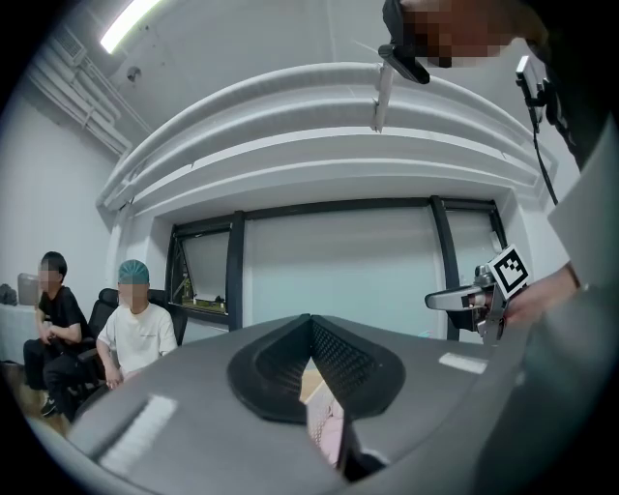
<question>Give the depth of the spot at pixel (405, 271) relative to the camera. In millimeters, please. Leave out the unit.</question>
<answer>989</answer>
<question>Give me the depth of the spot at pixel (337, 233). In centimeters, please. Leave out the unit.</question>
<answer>114.0</answer>
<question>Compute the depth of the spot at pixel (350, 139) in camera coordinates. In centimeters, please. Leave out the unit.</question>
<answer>79.5</answer>
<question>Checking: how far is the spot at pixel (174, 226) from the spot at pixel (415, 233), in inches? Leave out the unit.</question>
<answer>96.7</answer>
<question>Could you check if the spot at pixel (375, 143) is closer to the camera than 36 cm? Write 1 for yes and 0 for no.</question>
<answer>0</answer>
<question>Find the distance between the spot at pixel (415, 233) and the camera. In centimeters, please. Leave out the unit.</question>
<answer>103.8</answer>
